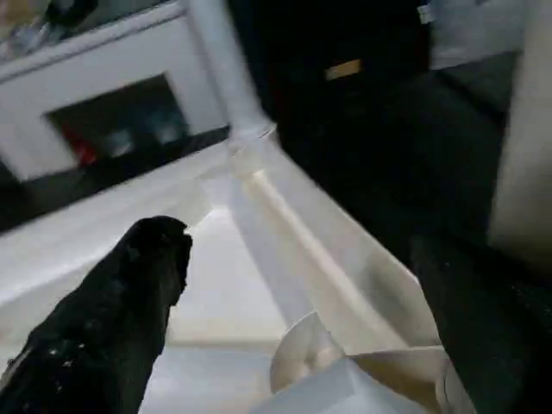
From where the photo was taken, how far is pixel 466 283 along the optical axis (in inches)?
3.14

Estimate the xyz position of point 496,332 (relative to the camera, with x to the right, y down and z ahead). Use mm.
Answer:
(47, 26, 71)

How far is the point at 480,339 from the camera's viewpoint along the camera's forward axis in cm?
7.5

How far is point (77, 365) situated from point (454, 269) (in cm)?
8.3

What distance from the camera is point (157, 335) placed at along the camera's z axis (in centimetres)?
7.7

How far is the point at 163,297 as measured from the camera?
8.0 cm

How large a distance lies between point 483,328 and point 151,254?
0.077 meters

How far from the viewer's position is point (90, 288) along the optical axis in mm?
66

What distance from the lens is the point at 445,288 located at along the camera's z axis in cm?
8.5

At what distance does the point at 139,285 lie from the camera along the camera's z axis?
71 millimetres

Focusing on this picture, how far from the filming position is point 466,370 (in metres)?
0.080

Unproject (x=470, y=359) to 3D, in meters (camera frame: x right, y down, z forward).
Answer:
(0.046, 0.035, 0.078)
